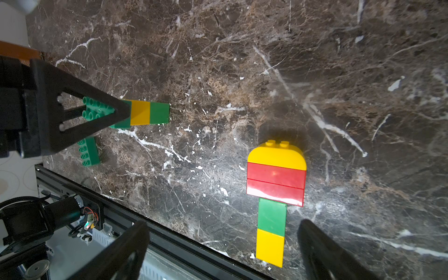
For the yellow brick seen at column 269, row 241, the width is 3.2 cm.
